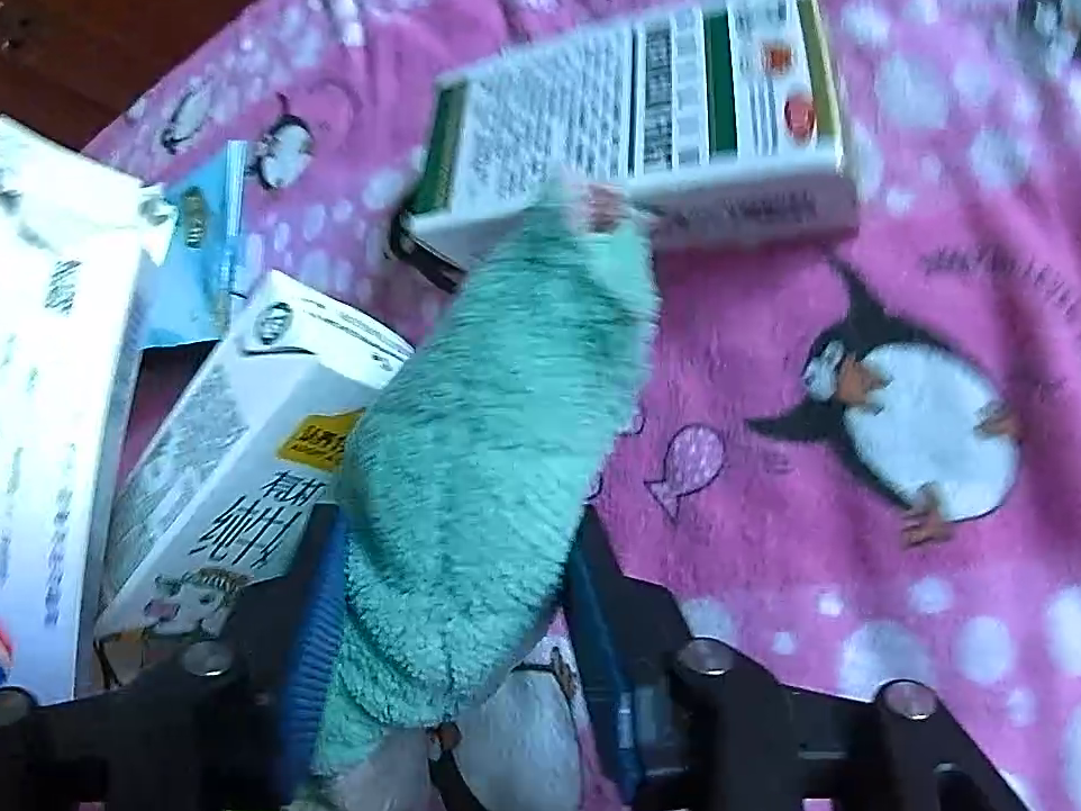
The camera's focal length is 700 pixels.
- Point to the teal fuzzy cloth, then give the depth in centimeters.
- column 491, row 442, 10.4 cm
- Say the depth of the milk carton at column 233, row 453.
- I'd estimate 15.6 cm.
